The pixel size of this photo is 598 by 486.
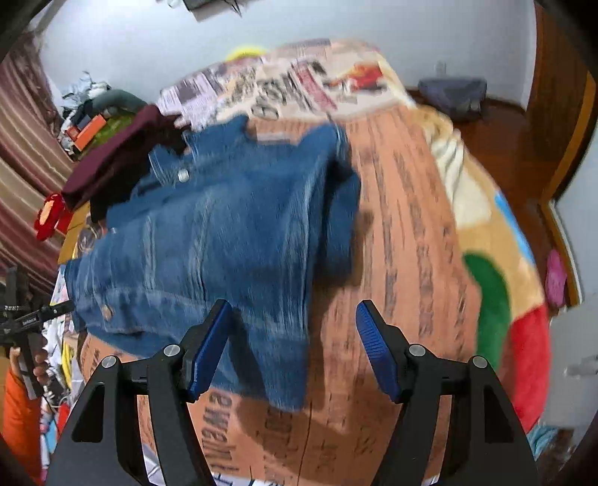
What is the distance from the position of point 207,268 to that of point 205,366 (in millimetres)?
62

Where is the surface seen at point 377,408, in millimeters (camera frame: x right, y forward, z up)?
(51, 105, -94)

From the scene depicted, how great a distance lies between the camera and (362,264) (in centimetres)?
15.1

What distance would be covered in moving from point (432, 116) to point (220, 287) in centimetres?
39.8

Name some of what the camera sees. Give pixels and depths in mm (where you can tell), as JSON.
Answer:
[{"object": "jacket", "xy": [224, 239], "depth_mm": 122}, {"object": "colourful plush blanket", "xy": [504, 299]}]

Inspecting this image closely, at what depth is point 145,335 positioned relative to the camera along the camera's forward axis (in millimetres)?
144

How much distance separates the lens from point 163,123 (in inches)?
13.54

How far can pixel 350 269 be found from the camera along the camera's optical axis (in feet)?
0.48

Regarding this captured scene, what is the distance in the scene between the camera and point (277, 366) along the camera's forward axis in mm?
112

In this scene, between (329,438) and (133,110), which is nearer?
(329,438)

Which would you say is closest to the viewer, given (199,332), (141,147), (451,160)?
(199,332)

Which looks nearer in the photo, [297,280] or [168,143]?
[297,280]

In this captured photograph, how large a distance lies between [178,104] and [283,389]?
0.77m

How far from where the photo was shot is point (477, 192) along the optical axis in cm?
19.6

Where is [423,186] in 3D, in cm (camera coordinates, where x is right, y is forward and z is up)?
(12.0, 18.0, 5.7)

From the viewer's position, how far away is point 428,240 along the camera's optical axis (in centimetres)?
14.7

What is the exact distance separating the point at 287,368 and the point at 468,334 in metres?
0.12

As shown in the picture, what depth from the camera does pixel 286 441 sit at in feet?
0.34
